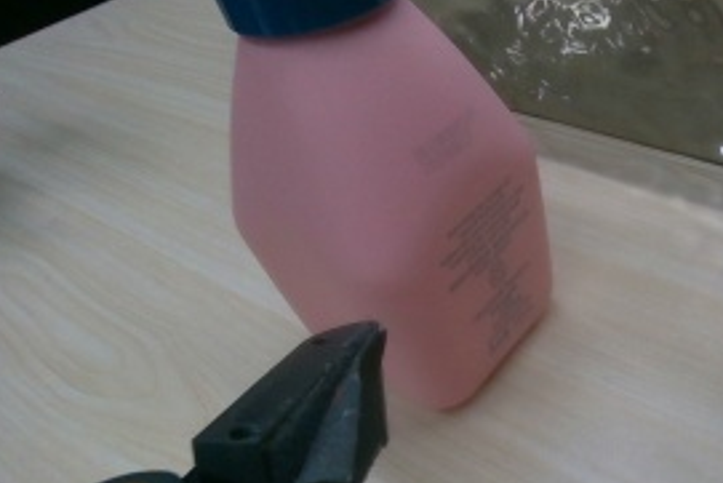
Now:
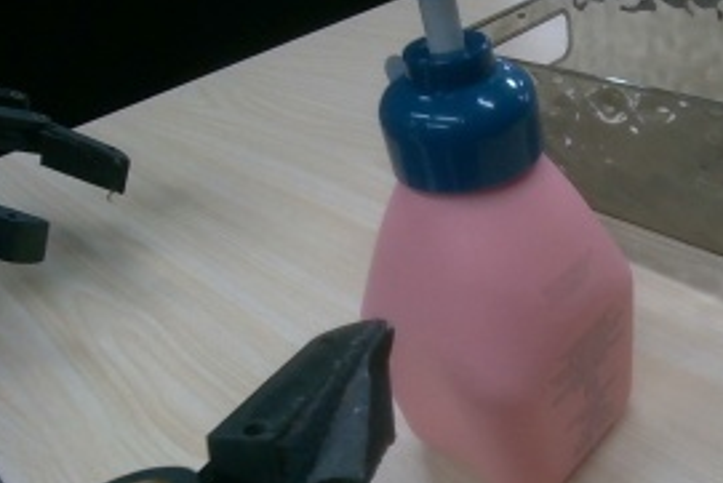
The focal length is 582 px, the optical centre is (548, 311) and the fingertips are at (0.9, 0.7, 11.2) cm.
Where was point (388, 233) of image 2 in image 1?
[237, 101]
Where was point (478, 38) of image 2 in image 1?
out of view
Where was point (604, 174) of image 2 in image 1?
[523, 74]
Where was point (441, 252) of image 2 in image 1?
[292, 111]
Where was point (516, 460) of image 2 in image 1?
[419, 357]
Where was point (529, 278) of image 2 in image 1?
[398, 138]
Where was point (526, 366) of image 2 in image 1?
[409, 243]
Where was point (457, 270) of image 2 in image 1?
[312, 132]
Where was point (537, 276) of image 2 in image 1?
[408, 135]
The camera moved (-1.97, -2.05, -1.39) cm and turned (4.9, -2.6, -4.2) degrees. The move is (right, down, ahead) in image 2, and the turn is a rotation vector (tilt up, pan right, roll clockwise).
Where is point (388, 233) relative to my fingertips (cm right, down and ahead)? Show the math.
In image 1: (237, 101)
Lens distortion: small
Without the rotation = (237, 101) rotated by (-4.9, 2.6, 4.2) degrees = (292, 140)
Disparity in x = 292 - 388 = -96 px
Pixels from centre = 292 - 548 = -256 px
Depth = (focal length * move right - pixels from centre * move ahead) / disparity = (582 * (-1.97) - (-256) * (-1.39)) / (-96) = (-1146.54 - 355.84) / (-96) = -1502.38 / (-96) = 15.6 cm
Right of the camera = (x - centre x) * depth / focal length = (388 - 548) * 15.6 / 582 = -4.3 cm
Down from the camera = (y - centre y) * depth / focal length = (233 - 311) * 15.6 / 582 = -2.1 cm
Offset = (right, down, depth) - fingertips = (-4.3, -2.1, 15.6) - (0.9, 0.7, 11.2) = (-5.2, -2.8, 4.4) cm
Between the fingers? no
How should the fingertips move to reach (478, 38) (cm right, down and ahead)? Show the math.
In image 1: out of view, so can't triangulate
Depth by eye ≈ 12.9 cm
Right of the camera = (x - centre x) * depth / focal length = (478 - 548) * 12.9 / 582 = -1.6 cm
Down from the camera = (y - centre y) * depth / focal length = (38 - 311) * 12.9 / 582 = -6.1 cm
Offset = (right, down, depth) - fingertips = (-1.6, -6.1, 12.9) - (0.9, 0.7, 11.2) = (-2.5, -6.8, 1.7) cm
Between the fingers? no
